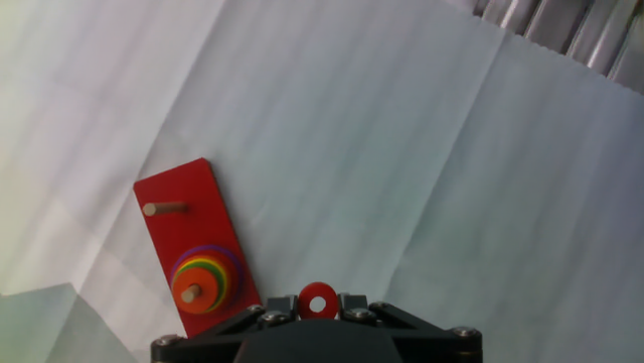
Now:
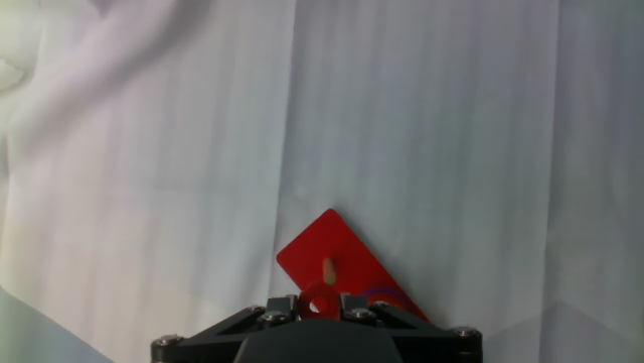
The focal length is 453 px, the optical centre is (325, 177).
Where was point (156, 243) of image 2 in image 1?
[27, 133]
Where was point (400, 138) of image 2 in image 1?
[298, 115]
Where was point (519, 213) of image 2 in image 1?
[386, 225]
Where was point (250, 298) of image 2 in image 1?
[97, 218]
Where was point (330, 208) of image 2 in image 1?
[204, 157]
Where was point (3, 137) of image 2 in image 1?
out of view
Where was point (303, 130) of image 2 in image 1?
[207, 75]
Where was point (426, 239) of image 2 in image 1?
[287, 219]
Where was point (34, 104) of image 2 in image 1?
out of view
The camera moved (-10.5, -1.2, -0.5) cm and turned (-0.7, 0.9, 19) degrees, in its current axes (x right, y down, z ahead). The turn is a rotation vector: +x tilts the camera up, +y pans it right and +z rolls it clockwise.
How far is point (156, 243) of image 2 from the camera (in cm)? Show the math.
Match in image 1: (27, 133)
Lens distortion: small
With the camera's turn undone = (27, 133) rotated by (0.7, -0.9, -19) degrees = (18, 229)
Parallax in x = 18 - 156 = -138 px
Pixels from centre = 18 - 325 = -307 px
Depth = (focal length * move right - pixels from centre * move ahead) / parallax = (453 * (-10.5) - (-307) * (-0.5)) / (-138) = (-4756.5 - 153.5) / (-138) = -4910 / (-138) = 35.6 cm
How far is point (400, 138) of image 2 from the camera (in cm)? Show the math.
Match in image 1: (298, 115)
Lens distortion: small
With the camera's turn undone = (298, 115) rotated by (0.7, -0.9, -19) degrees = (271, 123)
Parallax in x = 271 - 400 = -129 px
Pixels from centre = 271 - 325 = -54 px
Depth = (focal length * move right - pixels from centre * move ahead) / parallax = (453 * (-10.5) - (-54) * (-0.5)) / (-129) = (-4756.5 - 27) / (-129) = -4783.5 / (-129) = 37.1 cm
